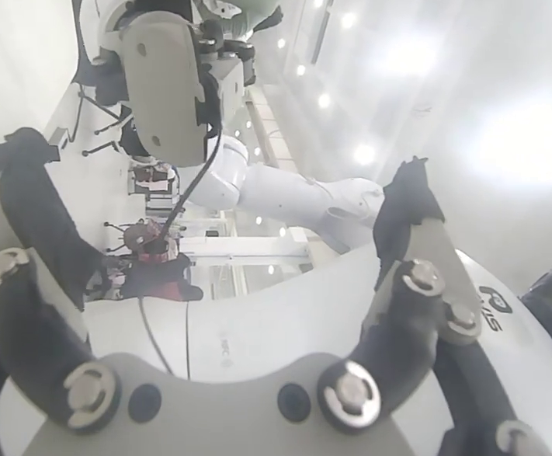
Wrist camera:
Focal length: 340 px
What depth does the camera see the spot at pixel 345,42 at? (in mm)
5080mm

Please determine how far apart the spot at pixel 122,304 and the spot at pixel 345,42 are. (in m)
5.674m

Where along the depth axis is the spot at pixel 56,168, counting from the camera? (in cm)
238.0cm

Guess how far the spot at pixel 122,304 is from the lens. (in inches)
17.1in

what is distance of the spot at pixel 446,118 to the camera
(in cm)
423.5cm

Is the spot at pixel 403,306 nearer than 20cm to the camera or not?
Yes

